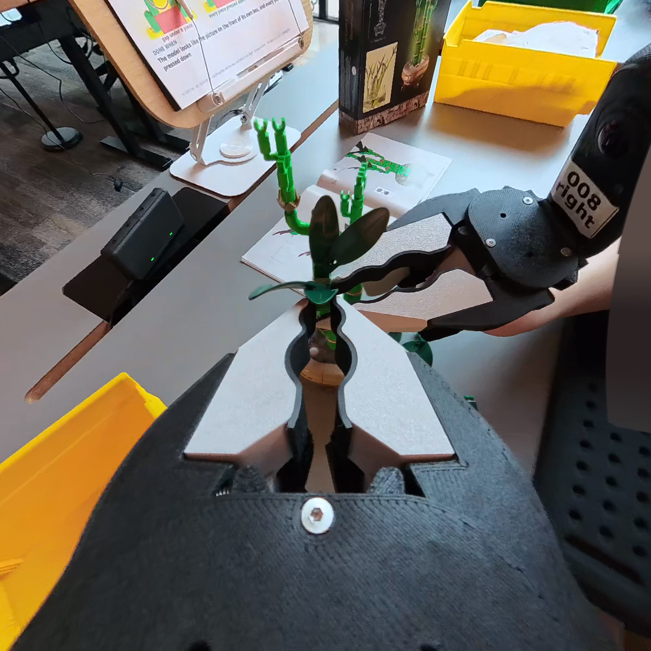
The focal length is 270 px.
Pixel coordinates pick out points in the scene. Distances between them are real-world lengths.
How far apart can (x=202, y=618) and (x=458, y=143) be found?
26.61 inches

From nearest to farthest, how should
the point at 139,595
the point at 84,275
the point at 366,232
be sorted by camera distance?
the point at 139,595, the point at 366,232, the point at 84,275

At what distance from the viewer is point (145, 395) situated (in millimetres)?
217

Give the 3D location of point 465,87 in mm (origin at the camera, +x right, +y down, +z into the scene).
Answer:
(280, -475, 546)

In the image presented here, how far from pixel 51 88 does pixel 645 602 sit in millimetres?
3772

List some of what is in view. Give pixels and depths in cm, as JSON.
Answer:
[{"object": "paper stand", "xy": [153, 102], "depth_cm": 30.6}, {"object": "yellow bin", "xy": [521, 66], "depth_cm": 48.7}, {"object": "open instruction booklet", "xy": [398, 176], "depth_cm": 48.0}, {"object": "tan pot", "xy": [322, 375], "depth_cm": 26.5}]

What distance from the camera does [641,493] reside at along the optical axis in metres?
0.240

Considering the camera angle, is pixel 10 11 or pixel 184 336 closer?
pixel 184 336

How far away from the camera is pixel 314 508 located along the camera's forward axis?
0.171 ft

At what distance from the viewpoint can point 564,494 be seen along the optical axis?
0.792 feet

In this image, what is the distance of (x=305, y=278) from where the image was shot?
381 millimetres

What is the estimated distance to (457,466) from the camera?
2.44 inches

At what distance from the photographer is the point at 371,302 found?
0.520 ft

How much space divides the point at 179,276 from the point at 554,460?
486mm

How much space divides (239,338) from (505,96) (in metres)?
0.677

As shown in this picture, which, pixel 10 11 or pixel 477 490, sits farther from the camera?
pixel 10 11

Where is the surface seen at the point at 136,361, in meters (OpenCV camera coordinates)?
(-0.229, 0.043, 0.331)

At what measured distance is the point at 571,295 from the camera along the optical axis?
0.729 ft
